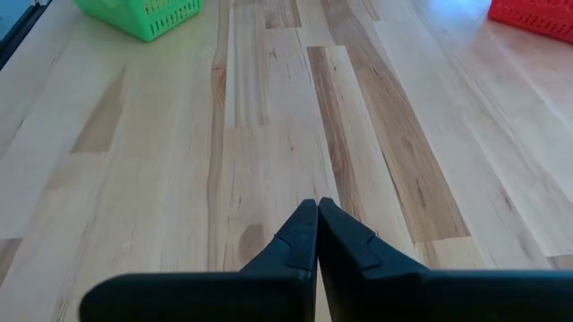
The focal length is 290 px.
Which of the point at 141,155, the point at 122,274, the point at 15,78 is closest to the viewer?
the point at 122,274

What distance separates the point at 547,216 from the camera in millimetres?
212

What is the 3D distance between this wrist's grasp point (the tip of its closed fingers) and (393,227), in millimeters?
117

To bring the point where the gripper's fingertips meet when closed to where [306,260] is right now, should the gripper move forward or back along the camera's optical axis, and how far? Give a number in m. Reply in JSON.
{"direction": "back", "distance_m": 0.048}

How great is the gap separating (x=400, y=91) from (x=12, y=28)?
443mm

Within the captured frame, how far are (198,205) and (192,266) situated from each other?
0.143 feet

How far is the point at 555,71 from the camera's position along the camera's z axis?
12.22 inches

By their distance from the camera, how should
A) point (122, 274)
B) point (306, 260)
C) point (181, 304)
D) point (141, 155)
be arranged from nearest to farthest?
point (181, 304) < point (306, 260) < point (122, 274) < point (141, 155)

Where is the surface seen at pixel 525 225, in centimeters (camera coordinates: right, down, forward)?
(16.8, 4.7, 20.7)

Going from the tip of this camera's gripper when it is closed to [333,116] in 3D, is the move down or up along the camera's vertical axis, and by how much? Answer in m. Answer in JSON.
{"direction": "up", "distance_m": 0.059}

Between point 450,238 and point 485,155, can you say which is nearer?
point 450,238

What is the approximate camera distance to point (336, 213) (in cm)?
8.9

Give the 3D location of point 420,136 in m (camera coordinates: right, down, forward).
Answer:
(0.113, -0.022, 0.254)

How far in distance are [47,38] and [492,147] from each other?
0.47m

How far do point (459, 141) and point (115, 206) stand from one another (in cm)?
28.3

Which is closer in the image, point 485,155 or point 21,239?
point 21,239

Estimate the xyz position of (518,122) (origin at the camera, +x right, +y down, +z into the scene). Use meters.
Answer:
(0.211, -0.036, 0.266)

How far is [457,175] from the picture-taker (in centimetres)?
23.1

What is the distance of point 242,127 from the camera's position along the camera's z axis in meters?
0.26

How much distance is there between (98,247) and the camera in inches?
7.56

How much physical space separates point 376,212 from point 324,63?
175mm

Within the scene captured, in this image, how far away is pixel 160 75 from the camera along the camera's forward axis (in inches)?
11.53

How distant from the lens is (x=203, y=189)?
21.9 cm

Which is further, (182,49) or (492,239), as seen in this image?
(182,49)

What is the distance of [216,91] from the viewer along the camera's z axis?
0.922 feet

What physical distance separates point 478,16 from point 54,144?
49.1cm

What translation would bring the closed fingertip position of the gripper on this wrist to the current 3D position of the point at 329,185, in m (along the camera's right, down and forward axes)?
(0.019, 0.000, 0.114)
